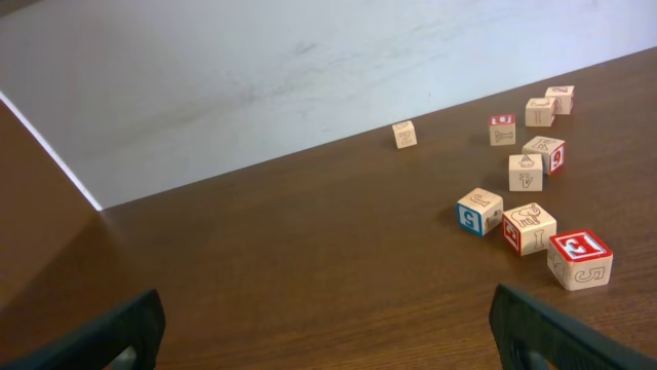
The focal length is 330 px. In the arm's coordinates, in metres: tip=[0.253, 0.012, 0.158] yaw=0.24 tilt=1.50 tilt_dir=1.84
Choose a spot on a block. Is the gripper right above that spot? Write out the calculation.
Block: pixel (580, 257)
Spot straight below the gripper: below the image
Gap right in the image ~ 0.146 m
Gap up in the image ~ 0.114 m
Image right, in the arm's axes = (cos(yaw), sin(yaw)) = (cos(0.24), sin(0.24)) = (0.971, 0.238)
Image up, in the arm's axes = (-sin(yaw), cos(yaw)) = (-0.238, 0.971)
Move = gap right * image right + gap up * image up = 0.146 * (0.971, 0.238) + 0.114 * (-0.238, 0.971) = (0.115, 0.145) m
Target = tip + move = (0.253, 0.012) + (0.115, 0.145) = (0.368, 0.157) m
Distance to move = sqrt(0.115**2 + 0.145**2) = 0.185 m
Lined up (within 0.02 m)? 0.185 >= 0.02, so no
